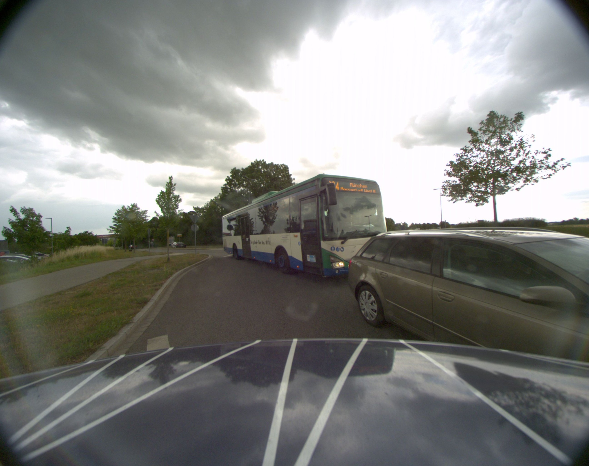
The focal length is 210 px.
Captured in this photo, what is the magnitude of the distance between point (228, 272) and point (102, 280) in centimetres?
482

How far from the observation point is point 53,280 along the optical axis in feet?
28.9

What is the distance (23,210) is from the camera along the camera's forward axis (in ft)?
67.0

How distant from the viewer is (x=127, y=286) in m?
6.91

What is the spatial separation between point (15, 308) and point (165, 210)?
8337mm

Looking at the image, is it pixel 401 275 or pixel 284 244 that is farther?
pixel 284 244

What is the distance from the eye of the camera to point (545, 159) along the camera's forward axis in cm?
1156

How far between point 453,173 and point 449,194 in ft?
8.81

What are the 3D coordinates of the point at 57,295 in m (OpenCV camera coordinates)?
(-7.09, 1.79, 6.15)

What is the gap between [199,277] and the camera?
8437 mm

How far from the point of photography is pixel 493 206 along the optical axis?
1387 cm

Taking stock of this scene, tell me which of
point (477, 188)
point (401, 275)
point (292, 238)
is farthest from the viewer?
point (477, 188)

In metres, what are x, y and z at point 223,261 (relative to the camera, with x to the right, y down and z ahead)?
(-4.58, 1.66, 13.09)

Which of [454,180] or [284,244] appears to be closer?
[284,244]

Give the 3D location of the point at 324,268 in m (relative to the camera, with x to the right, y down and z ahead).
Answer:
(0.73, 0.84, 5.30)

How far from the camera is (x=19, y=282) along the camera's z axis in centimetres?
880

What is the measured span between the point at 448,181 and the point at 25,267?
3148 cm

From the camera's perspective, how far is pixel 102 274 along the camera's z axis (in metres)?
9.91

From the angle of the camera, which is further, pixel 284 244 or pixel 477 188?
pixel 477 188

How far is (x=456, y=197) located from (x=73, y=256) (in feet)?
105

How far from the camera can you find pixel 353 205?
19.5ft

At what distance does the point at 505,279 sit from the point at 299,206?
4638 mm

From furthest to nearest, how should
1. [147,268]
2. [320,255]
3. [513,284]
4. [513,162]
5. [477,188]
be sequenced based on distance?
[477,188]
[513,162]
[147,268]
[320,255]
[513,284]
